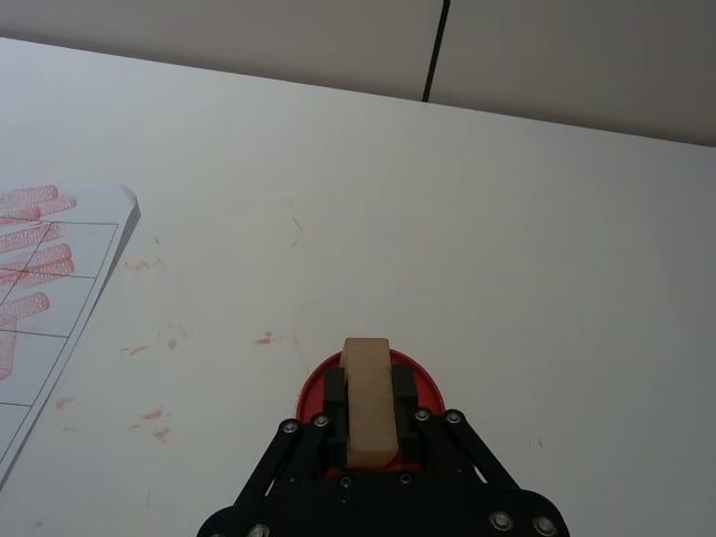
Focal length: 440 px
Does the stamp at (367, 401) appear deeper in the image than the point at (386, 140)? True or false?

False

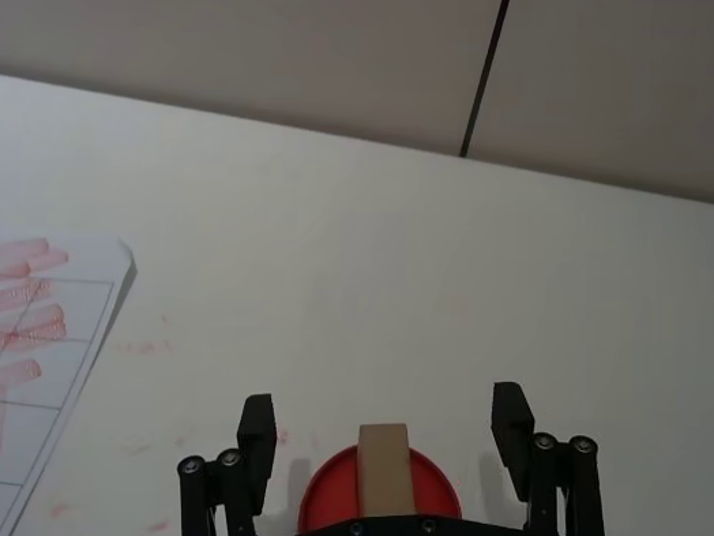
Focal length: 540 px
Does the point at (142, 100) appear deeper in the image than the point at (661, 258)? True or false?

True

